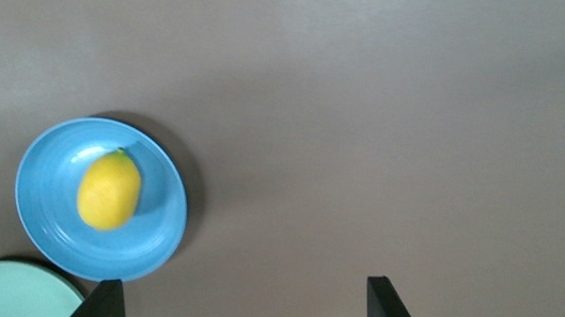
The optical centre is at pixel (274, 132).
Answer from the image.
In cm, what is the displacement from the camera's optical center to the lemon? Use the axes x right, y up, z backward. -> (-17.0, -6.1, -42.4)
